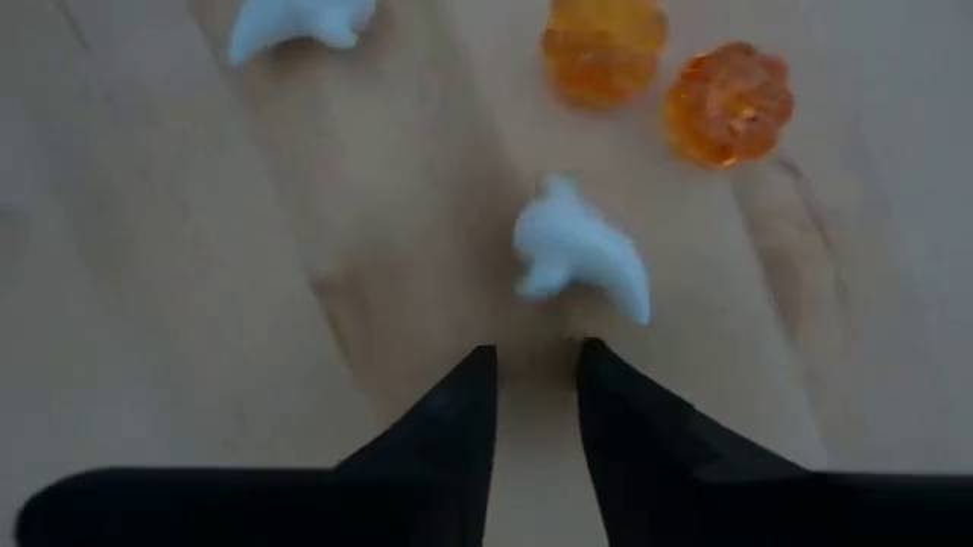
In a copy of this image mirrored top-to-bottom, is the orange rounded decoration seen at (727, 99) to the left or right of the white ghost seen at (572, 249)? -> right
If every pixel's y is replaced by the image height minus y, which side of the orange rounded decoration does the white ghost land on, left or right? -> left
